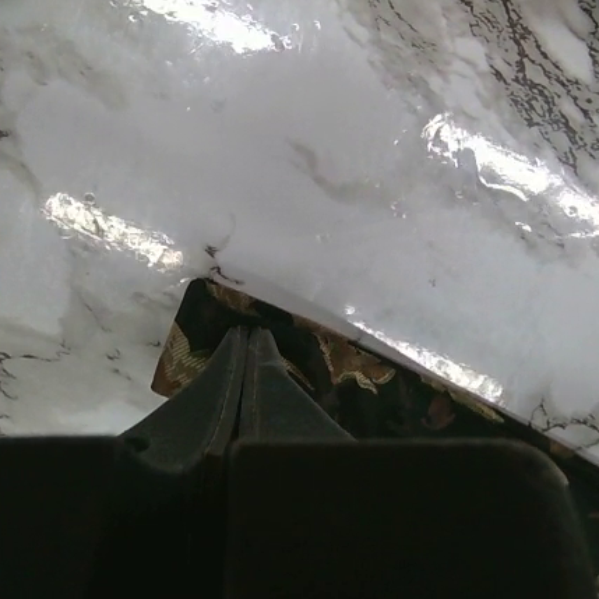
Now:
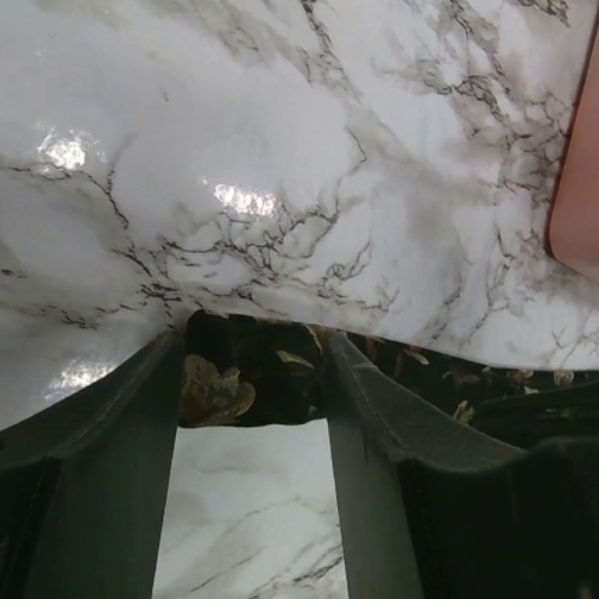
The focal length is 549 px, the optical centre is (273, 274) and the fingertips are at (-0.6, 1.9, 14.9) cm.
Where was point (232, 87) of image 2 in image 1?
[515, 281]
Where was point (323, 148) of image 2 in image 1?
out of view
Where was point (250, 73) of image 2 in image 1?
[545, 269]
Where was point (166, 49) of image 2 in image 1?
[447, 240]
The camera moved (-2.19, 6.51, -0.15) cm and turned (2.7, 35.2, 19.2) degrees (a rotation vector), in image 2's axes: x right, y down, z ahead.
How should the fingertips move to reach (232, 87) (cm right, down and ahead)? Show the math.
Match in image 1: (515, 281)
Lens distortion: small
Corrected for the turn = (515, 281) rotated by (-2.7, -35.2, -19.2) degrees = (162, 287)
Parallax in y = 287 - 87 = 200 px
Pixels from centre = 287 - 274 = 13 px
Depth = (focal length * move down - pixels from centre * move ahead) / parallax = (549 * 6.51 - 13 * (-0.15)) / 200 = (3573.99 - (-1.95)) / 200 = 3575.94 / 200 = 17.9 cm
Right of the camera = (x - centre x) * depth / focal length = (232 - 273) * 17.9 / 549 = -1.3 cm
Down from the camera = (y - centre y) * depth / focal length = (87 - 274) * 17.9 / 549 = -6.1 cm
Offset = (right, down, depth) - fingertips = (-1.3, -6.1, 17.9) - (-0.6, 1.9, 14.9) = (-0.7, -8.0, 3.0) cm
Is that point where the fingertips would close? no
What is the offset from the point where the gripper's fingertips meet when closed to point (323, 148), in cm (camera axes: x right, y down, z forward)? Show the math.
Match in image 1: out of view, so can't triangulate
Depth by eye ~ 20.9 cm
Right of the camera = (x - centre x) * depth / focal length = (323 - 273) * 20.9 / 549 = 1.9 cm
Down from the camera = (y - centre y) * depth / focal length = (148 - 274) * 20.9 / 549 = -4.8 cm
Offset = (right, down, depth) - fingertips = (1.9, -4.8, 20.9) - (-0.6, 1.9, 14.9) = (2.5, -6.7, 6.0) cm
Is that point where the fingertips would close? no
